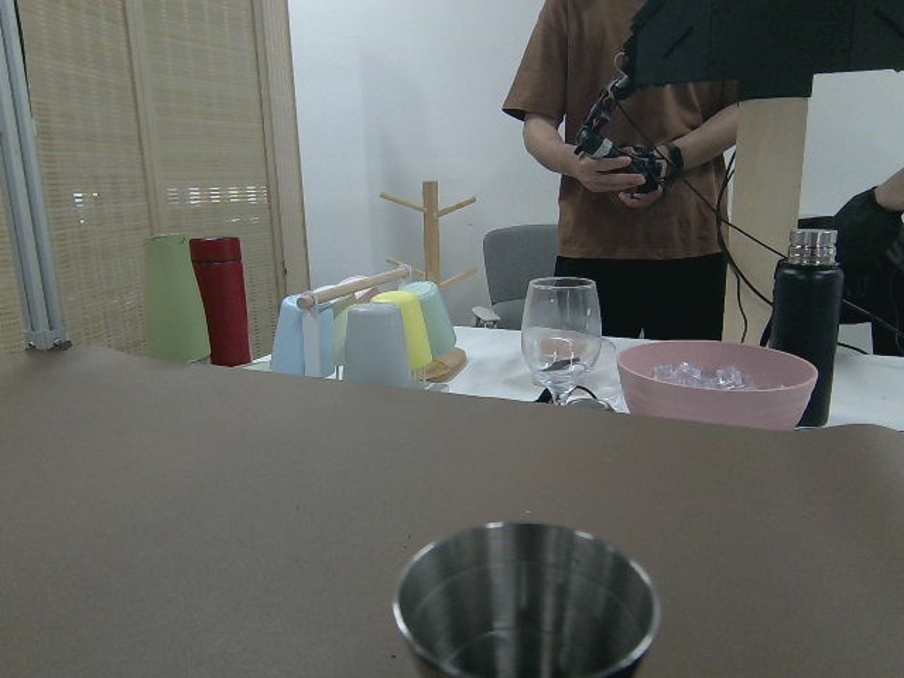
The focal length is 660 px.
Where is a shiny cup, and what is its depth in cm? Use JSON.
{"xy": [503, 599], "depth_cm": 14.1}
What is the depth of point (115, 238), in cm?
142.7
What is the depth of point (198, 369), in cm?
68.3
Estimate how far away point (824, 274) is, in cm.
72.6
